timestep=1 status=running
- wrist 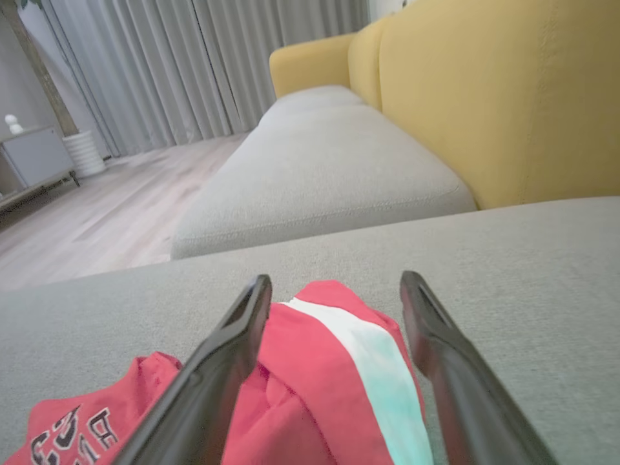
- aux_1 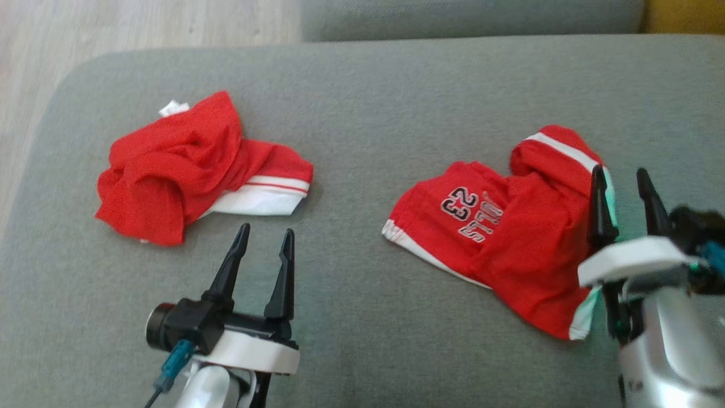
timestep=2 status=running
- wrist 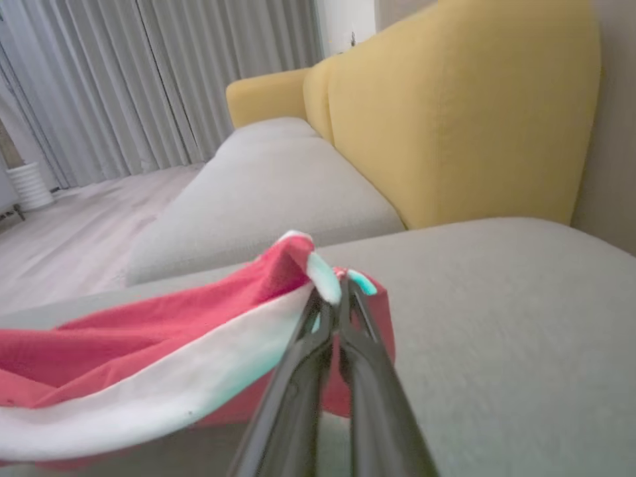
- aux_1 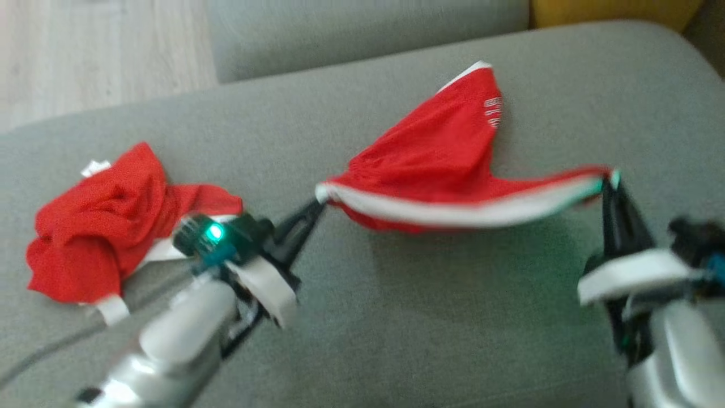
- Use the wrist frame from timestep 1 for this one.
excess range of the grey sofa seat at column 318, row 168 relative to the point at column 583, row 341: 0.482 m
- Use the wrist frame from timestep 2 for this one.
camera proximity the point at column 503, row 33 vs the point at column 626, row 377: the point at column 626, row 377
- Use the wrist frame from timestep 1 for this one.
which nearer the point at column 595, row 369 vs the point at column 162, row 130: the point at column 595, row 369
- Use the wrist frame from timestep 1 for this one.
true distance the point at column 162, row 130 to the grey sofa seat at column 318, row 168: 3.510 m
